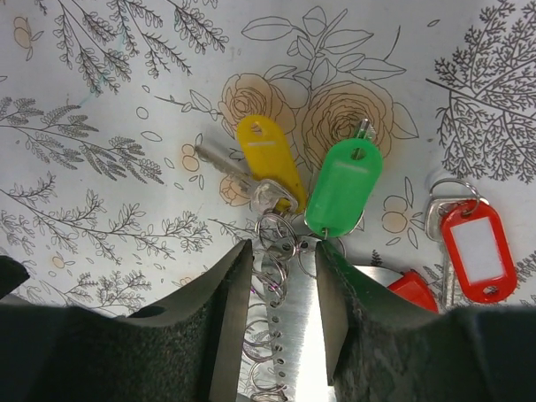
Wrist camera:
Q1. How far across, left or right, is the yellow-tagged key at (x=265, y=161) from the jaws (m)?
A1. 0.008 m left.

Q2. How far across, left or right, is the red-tagged key at (x=478, y=250) from the jaws (m)?
A2. 0.079 m right.

Q3. How far across, left or right, is the green-tagged key at (x=345, y=188) from the jaws (m)?
A3. 0.024 m right.

Q4. How far across, left or right, is the perforated metal strip at (x=296, y=343) from the jaws (m)?
A4. 0.007 m right.

Q5. How far does the arm still need to advance before the fingertips are even with the green-tagged key at (x=345, y=188) (m)?
A5. 0.010 m.

Q6. The red-tagged key at (x=478, y=250) — depth (m)?
A6. 0.140 m.

Q7. If I'm looking through this camera, how far away is the yellow-tagged key at (x=265, y=161) (m)?
A7. 0.142 m.

Q8. What is the distance between the camera and the perforated metal strip at (x=296, y=343) (m)?
A8. 0.191 m.

